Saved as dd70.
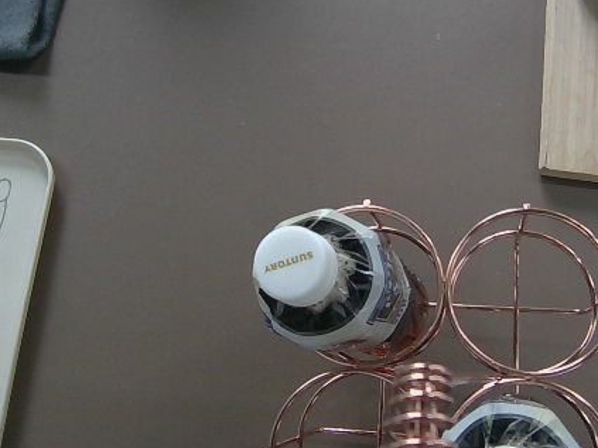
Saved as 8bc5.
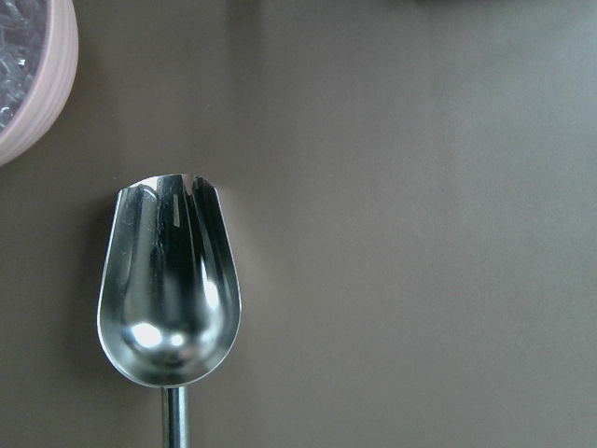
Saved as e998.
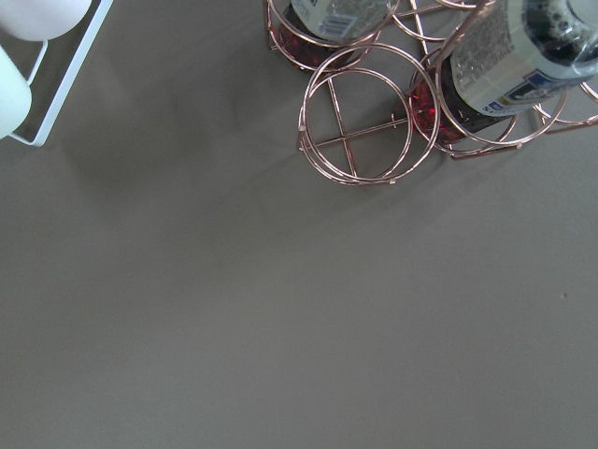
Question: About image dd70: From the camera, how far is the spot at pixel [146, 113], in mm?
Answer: The image puts the spot at pixel [146, 113] at a depth of 537 millimeters.

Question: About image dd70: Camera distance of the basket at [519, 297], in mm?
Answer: The estimated depth of the basket at [519, 297] from the camera is 483 millimeters.

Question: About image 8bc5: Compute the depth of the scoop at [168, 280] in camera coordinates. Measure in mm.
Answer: From the lens, the scoop at [168, 280] is about 310 millimeters away.

